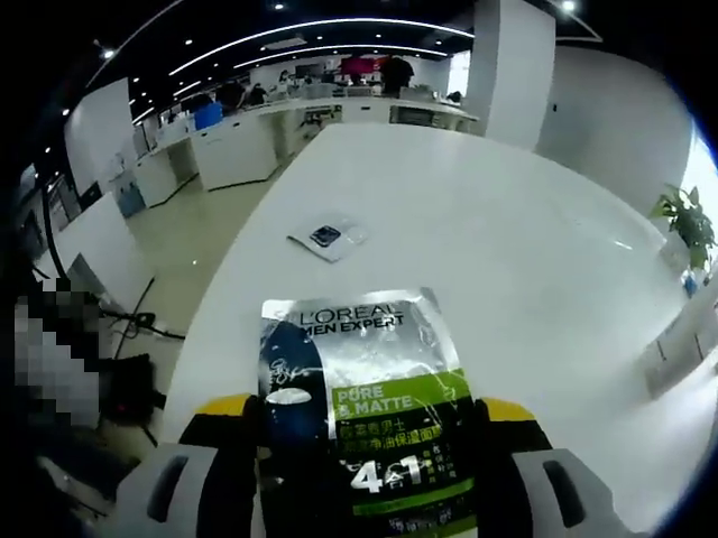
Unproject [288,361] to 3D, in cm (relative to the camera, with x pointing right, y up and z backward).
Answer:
(-4.8, -4.2, -13.5)

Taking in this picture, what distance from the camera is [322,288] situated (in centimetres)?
17.6

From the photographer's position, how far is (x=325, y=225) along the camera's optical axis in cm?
23.0

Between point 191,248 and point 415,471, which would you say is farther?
point 191,248

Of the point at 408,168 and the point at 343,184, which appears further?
the point at 408,168

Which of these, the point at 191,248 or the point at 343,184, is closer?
the point at 343,184

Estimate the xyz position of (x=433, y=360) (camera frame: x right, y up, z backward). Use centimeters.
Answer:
(4.1, -4.2, -13.9)

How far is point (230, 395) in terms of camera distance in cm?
12.0

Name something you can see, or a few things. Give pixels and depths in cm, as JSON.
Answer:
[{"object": "large white round-edged table", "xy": [494, 224], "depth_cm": 24.5}]

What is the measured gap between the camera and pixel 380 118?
158.6 centimetres

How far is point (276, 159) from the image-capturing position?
7.112 feet

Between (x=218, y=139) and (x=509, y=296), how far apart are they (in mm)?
2688

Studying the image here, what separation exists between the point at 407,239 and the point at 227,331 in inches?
6.86

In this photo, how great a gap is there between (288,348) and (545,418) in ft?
0.58

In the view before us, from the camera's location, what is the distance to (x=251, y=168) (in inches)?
78.19

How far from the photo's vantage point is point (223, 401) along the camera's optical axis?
88 millimetres

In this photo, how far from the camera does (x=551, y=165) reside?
585 mm

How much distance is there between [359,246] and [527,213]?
263 millimetres
